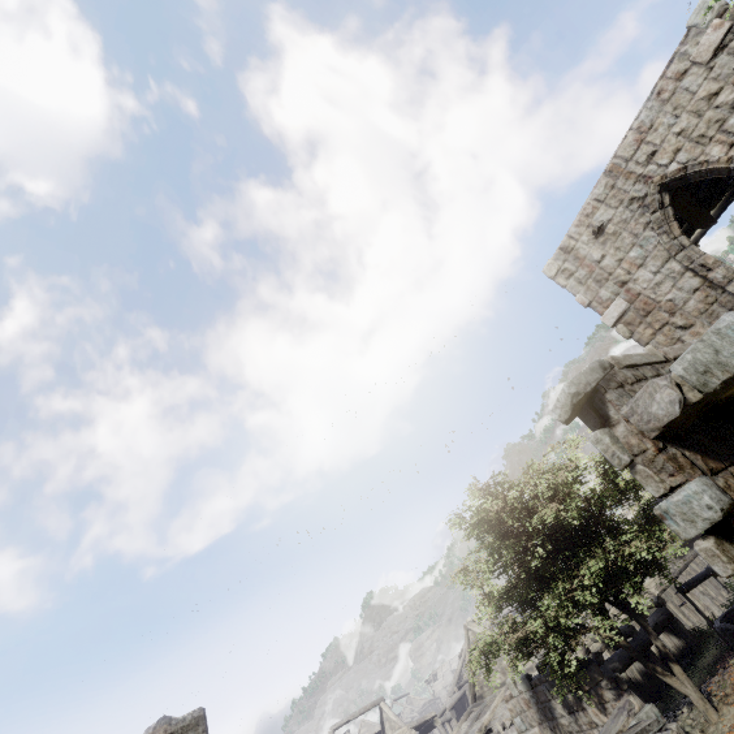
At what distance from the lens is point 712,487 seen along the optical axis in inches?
156

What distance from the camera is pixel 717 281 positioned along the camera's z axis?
817 centimetres

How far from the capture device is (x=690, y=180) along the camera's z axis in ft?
27.9

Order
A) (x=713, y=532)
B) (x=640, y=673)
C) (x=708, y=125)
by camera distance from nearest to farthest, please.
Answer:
(x=713, y=532) < (x=708, y=125) < (x=640, y=673)

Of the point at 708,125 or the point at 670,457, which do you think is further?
the point at 708,125

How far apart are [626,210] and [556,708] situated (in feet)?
45.1

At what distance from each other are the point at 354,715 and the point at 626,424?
43.4 metres

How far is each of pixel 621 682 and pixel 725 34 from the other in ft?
47.9

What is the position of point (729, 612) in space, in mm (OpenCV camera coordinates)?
(11389, 7657, 13039)

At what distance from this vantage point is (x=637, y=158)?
30.0 ft

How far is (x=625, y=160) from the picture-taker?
935cm

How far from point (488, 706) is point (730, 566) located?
23.4 metres

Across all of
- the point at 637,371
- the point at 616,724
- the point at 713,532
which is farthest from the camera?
the point at 616,724

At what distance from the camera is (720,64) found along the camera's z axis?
7710 millimetres

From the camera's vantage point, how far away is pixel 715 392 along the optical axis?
4.04m

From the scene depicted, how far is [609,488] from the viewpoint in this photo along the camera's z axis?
1203 centimetres

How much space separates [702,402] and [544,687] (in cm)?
1225

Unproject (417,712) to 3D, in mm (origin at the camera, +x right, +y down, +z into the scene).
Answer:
(8759, 58897, 72311)

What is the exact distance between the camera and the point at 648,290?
934cm

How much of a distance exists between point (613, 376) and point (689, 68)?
24.8 feet

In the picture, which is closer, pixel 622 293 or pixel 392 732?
pixel 622 293

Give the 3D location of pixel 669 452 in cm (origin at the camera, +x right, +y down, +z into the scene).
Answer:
(317, 88, 432)

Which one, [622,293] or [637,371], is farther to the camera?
[622,293]
